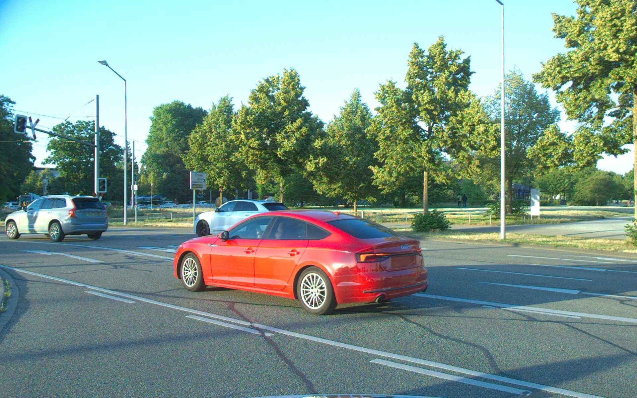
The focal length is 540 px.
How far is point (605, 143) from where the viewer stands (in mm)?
20218

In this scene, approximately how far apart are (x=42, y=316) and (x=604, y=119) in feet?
67.6

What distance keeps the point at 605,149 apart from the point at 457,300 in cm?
1502

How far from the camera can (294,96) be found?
3258 centimetres

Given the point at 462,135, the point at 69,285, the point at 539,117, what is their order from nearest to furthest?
the point at 69,285 → the point at 462,135 → the point at 539,117

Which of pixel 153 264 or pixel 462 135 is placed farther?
pixel 462 135

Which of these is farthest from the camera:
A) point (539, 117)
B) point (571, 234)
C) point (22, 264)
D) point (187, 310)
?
point (539, 117)

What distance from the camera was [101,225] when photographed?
68.3 ft

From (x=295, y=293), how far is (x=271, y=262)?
60 cm

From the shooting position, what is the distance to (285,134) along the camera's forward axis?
32403mm

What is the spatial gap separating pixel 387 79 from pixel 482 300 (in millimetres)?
17806

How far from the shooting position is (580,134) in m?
20.5

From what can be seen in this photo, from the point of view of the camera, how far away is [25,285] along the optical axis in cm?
957

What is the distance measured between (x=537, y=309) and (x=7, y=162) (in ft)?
195

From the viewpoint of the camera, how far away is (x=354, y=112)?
132ft

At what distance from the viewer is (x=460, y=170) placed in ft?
87.4

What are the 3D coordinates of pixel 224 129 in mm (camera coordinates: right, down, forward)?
(-8106, -5181, 43836)

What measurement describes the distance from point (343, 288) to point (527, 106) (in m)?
27.5

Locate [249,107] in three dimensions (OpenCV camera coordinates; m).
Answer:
(-4.57, -5.18, 33.02)

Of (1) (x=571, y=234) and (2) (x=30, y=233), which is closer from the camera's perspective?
(2) (x=30, y=233)

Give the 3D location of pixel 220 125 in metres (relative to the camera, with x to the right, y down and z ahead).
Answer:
(-8.51, -5.55, 44.31)

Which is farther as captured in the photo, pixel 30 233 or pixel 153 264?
pixel 30 233

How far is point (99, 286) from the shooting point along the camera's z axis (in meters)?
9.56
